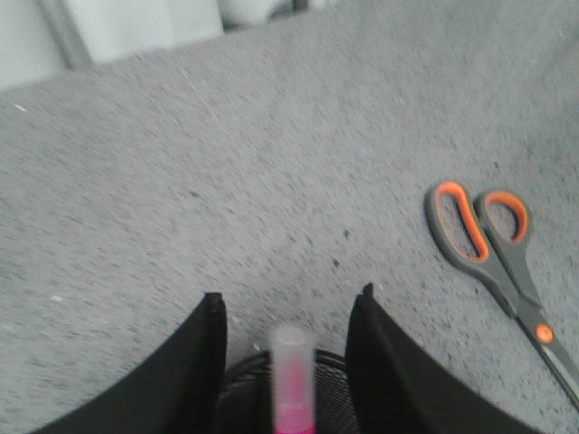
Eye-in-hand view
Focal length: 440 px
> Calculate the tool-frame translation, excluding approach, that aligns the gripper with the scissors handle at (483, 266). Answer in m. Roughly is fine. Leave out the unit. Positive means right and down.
[0.13, 0.08]
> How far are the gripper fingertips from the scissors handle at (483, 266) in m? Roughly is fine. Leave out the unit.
0.23
